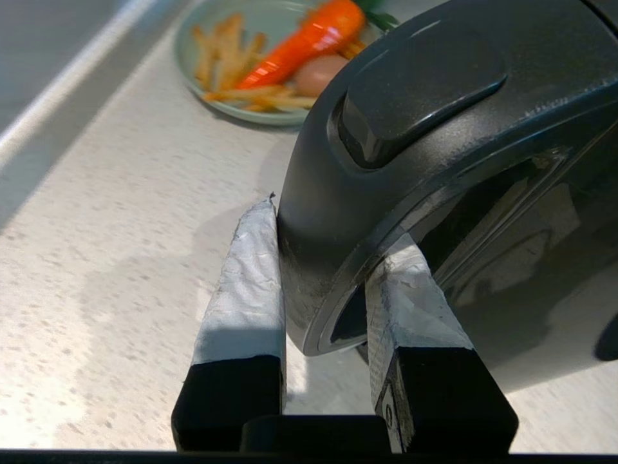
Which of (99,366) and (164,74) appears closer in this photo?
(99,366)

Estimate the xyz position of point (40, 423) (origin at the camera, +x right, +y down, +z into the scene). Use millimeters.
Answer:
(-168, 120, 247)

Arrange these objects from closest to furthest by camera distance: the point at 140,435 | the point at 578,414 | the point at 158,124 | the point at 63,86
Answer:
the point at 140,435 → the point at 578,414 → the point at 63,86 → the point at 158,124

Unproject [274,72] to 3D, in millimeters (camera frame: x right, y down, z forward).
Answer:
(-32, -147, 387)

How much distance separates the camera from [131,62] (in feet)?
1.322

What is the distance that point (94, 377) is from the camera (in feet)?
0.867

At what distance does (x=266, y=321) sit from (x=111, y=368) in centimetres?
23.0

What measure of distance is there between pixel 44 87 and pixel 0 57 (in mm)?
46

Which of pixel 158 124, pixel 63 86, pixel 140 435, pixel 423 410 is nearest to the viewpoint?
pixel 423 410

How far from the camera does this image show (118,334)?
0.281m

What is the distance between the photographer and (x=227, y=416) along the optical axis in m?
0.068

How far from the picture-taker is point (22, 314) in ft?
0.920

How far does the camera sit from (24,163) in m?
0.314

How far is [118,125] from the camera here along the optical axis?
37.5cm

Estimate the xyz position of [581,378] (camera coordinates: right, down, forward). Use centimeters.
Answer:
(18.5, 10.0, 29.1)

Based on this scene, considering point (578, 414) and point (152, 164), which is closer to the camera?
point (578, 414)

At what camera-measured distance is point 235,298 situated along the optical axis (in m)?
0.092

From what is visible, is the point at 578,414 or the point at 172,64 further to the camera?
the point at 172,64

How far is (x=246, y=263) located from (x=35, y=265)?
0.900ft

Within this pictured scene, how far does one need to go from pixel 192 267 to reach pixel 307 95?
7.36 inches

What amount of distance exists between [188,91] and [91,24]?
0.099m

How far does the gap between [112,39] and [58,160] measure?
123 millimetres

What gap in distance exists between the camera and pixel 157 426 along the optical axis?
9.95 inches
